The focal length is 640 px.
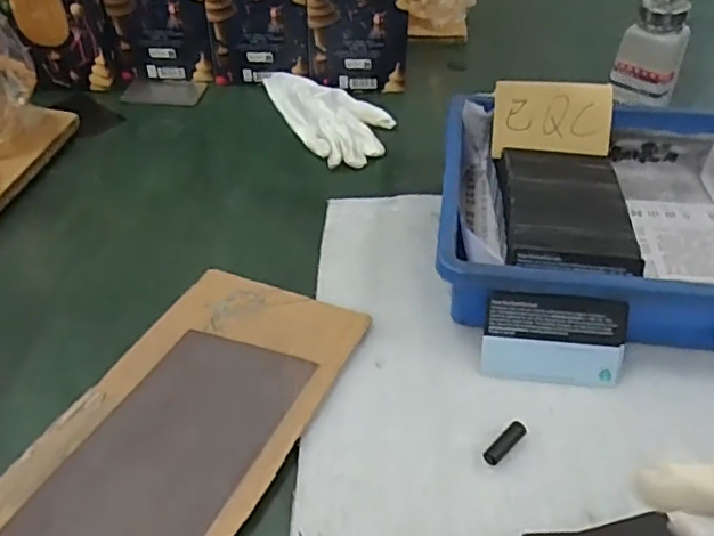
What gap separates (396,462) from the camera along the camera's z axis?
14.53 inches

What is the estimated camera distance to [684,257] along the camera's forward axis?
49.4 centimetres

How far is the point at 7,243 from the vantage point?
523 millimetres

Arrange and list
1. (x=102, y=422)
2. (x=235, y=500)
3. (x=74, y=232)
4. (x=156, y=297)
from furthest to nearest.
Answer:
(x=74, y=232)
(x=156, y=297)
(x=102, y=422)
(x=235, y=500)

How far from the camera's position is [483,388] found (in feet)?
1.340

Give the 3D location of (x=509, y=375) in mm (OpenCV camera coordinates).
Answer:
(98, 69, 413)

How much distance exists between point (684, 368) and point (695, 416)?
0.037m

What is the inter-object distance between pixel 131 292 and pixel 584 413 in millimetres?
326

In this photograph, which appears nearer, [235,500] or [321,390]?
[235,500]

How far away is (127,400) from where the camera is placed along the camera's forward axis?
399mm

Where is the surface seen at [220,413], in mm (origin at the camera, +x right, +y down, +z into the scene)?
(-83, 88, 390)

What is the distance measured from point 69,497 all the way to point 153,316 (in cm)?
14.5

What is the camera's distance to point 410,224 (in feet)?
1.753

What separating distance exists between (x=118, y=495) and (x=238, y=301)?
15.9 centimetres

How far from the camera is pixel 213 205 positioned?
55.3 cm

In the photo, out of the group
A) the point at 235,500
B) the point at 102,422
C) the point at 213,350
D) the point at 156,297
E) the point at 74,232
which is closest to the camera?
the point at 235,500

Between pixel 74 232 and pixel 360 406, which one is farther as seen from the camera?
pixel 74 232

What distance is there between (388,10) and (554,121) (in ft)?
0.780

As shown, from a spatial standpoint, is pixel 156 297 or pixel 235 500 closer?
pixel 235 500

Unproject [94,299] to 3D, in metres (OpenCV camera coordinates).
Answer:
(-0.193, 0.023, 0.473)

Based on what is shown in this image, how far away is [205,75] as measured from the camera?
0.728 metres

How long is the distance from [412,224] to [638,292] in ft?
0.630

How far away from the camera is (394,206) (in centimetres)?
55.4
